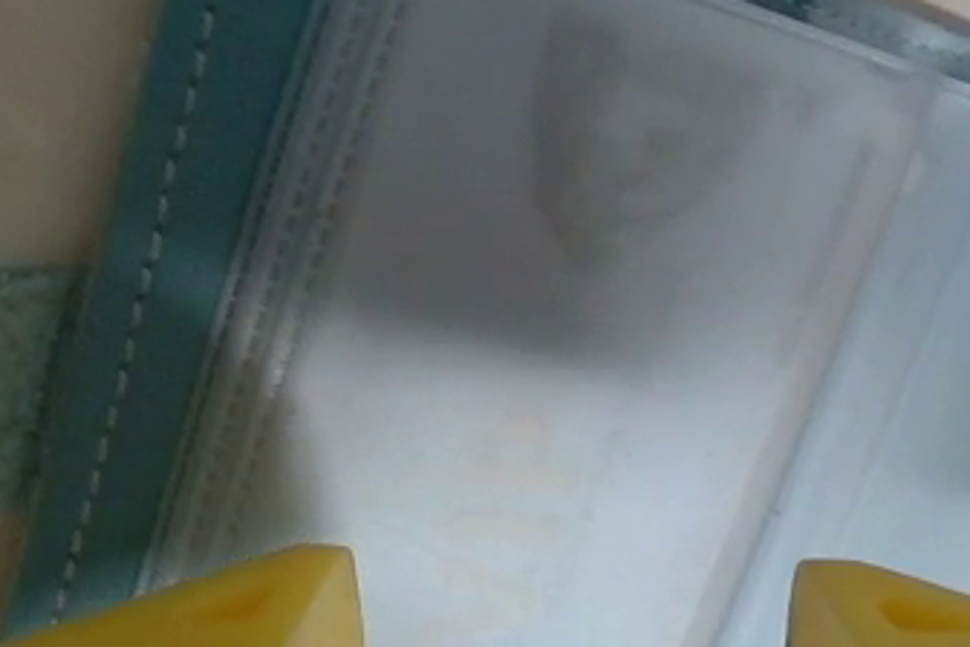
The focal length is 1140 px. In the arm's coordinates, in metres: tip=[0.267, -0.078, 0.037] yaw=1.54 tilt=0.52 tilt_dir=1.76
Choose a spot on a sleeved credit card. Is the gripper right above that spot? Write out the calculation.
Sleeved credit card: pixel (587, 275)
Going straight down, the gripper lands at: (477, 487)
Offset right in the picture ≈ 0.012 m
Offset up in the picture ≈ 0.020 m
Picture right, in the arm's axes = (cos(yaw), sin(yaw)) = (cos(1.54), sin(1.54)) = (0.031, 1.000)
Picture up, in the arm's axes = (-sin(yaw), cos(yaw)) = (-1.000, 0.031)
Move = offset right × picture right + offset up × picture up = 0.012 × (0.031, 1.000) + 0.020 × (-1.000, 0.031) = (-0.020, 0.013) m
Goal = tip + move = (0.267, -0.078) + (-0.020, 0.013) = (0.247, -0.065) m
Distance to move = √((-0.020)² + 0.013²) = 0.024 m
Lined up (within 0.02 m)? 0.024 ≥ 0.02, so no
